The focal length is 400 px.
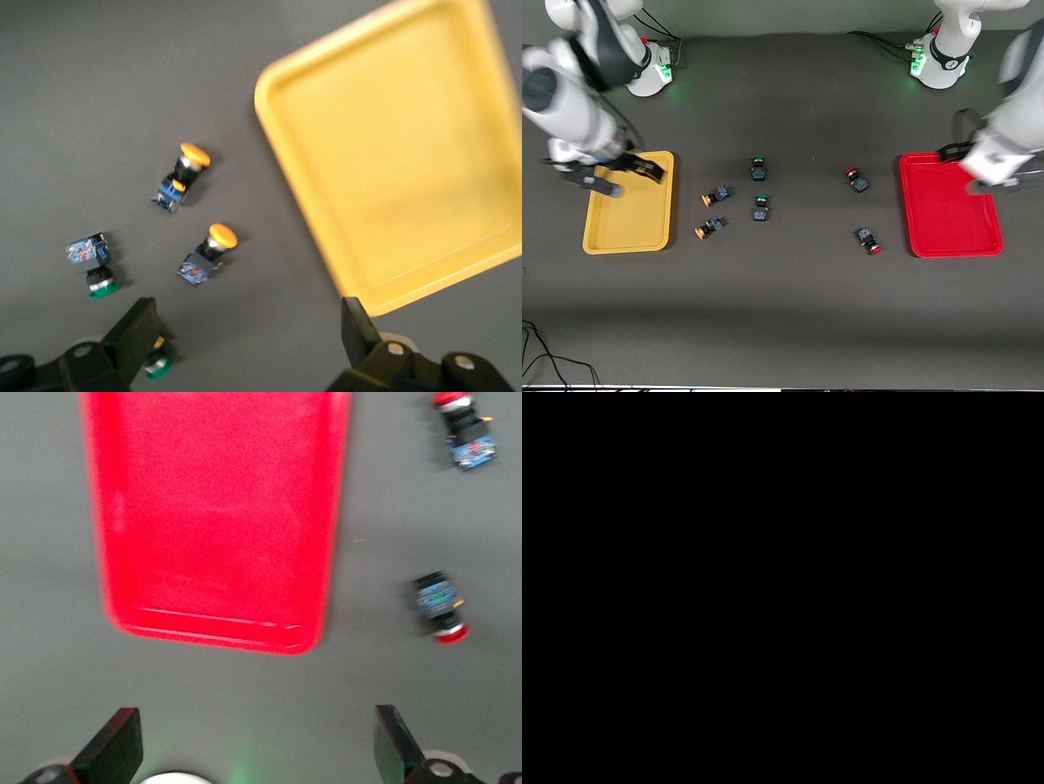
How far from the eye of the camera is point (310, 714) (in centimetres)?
55.0

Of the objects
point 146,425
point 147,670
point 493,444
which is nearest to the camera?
point 493,444

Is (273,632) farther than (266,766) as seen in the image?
No

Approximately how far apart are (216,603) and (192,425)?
8.21 inches

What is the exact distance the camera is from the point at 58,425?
45.0 cm

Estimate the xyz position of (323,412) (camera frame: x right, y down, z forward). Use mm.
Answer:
(62, -174, 391)

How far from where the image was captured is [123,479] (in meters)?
0.46

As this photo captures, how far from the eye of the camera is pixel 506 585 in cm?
43.3

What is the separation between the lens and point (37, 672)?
603 mm

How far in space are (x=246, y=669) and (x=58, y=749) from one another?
0.36 metres

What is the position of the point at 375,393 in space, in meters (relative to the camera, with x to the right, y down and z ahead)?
(0.112, -0.190, 0.382)

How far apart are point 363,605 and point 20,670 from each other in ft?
1.65

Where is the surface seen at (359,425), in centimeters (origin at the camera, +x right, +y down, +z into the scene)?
(9.9, -16.5, 39.6)

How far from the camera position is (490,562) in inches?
16.80

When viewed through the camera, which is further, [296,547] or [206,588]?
[206,588]

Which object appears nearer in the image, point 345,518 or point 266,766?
point 345,518

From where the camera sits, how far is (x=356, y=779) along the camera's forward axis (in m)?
0.58

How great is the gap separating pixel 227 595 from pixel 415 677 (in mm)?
258

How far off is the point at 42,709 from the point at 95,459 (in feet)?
1.32

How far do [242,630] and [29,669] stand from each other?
1.098 ft

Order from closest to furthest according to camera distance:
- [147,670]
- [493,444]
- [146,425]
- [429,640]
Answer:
[493,444] → [146,425] → [429,640] → [147,670]

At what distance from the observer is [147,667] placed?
0.56m

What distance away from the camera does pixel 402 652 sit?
1.603 ft
